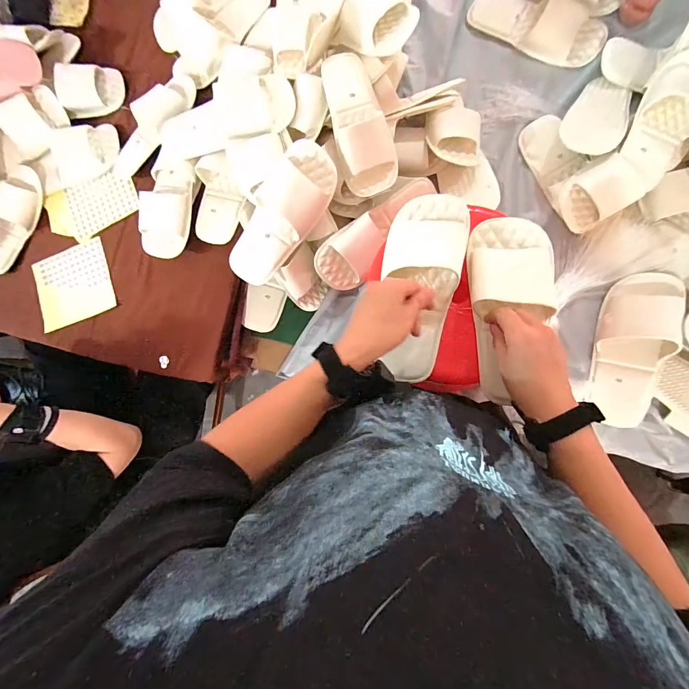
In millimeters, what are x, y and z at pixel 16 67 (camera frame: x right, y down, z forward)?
(-637, -537, 684)

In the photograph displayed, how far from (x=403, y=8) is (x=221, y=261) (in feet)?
1.735

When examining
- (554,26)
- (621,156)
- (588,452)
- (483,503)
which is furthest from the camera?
(554,26)

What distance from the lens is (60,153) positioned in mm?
708

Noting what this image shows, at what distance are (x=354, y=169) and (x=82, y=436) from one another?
69.3cm

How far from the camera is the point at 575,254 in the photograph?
67.9 cm

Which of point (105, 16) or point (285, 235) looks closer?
point (285, 235)

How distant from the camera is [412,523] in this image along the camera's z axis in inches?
7.70

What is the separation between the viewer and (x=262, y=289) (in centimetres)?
74.5

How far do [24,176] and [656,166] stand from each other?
47.15 inches

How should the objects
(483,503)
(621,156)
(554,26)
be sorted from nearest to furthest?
(483,503), (621,156), (554,26)

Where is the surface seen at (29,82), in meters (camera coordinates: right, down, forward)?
(-0.612, -0.509, 0.686)

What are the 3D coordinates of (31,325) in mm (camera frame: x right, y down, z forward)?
(-660, -39, 744)

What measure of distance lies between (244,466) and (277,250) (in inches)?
16.44

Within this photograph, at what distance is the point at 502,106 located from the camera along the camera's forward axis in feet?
2.427

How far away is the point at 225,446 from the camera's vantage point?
1.158ft

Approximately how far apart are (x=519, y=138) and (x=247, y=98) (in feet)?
1.774

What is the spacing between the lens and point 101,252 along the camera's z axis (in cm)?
73.1

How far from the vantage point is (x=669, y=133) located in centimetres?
61.6

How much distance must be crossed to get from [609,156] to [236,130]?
659mm

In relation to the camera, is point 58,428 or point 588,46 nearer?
point 58,428

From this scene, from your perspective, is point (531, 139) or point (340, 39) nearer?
point (340, 39)

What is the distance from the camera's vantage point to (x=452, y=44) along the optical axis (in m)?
0.764
